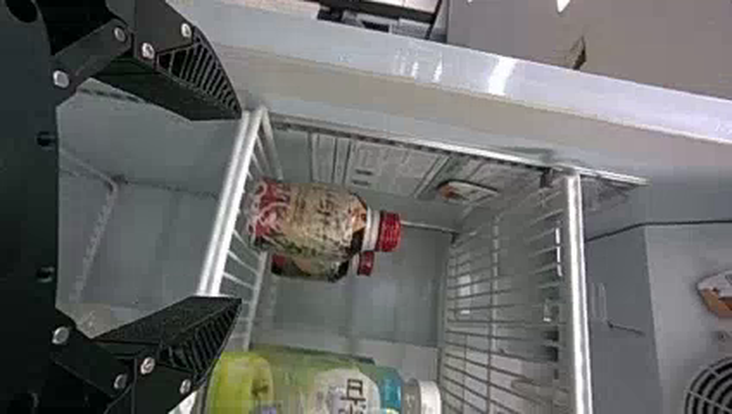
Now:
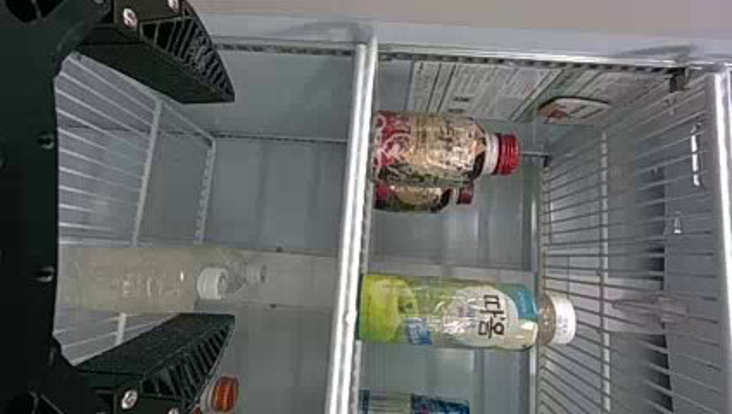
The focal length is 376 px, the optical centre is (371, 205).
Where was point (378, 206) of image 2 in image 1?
[276, 271]
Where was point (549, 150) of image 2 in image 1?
[457, 228]
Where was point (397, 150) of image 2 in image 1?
[274, 220]
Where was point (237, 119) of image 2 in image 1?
[141, 168]
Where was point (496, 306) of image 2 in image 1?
[358, 392]
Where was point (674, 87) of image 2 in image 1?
[543, 183]
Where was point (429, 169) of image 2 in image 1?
[305, 242]
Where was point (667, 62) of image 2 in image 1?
[535, 161]
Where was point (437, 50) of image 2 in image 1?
[328, 126]
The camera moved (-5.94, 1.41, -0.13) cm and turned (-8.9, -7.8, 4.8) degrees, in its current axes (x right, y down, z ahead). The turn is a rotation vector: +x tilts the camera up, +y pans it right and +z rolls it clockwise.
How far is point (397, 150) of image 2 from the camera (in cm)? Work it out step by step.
Same point in image 1: (274, 220)
Lens distortion: small
Corrected for the turn = (274, 220) rotated by (8.9, 7.8, -4.8) degrees = (326, 168)
Disparity in x = 326 - 397 = -71 px
Pixels from centre = 326 - 371 = -45 px
Depth = (focal length * move right - pixels from centre * move ahead) / disparity = (376 * (-5.94) - (-45) * (-0.13)) / (-71) = (-2233.44 - 5.85) / (-71) = -2239.29 / (-71) = 31.5 cm
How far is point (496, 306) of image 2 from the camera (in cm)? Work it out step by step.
Same point in image 1: (358, 392)
Lens distortion: small
Corrected for the turn = (358, 392) rotated by (8.9, 7.8, -4.8) degrees = (421, 323)
Disparity in x = 421 - 496 = -75 px
Pixels from centre = 421 - 371 = 50 px
Depth = (focal length * move right - pixels from centre * move ahead) / disparity = (376 * (-5.94) - 50 * (-0.13)) / (-75) = (-2233.44 - (-6.5)) / (-75) = -2226.94 / (-75) = 29.7 cm
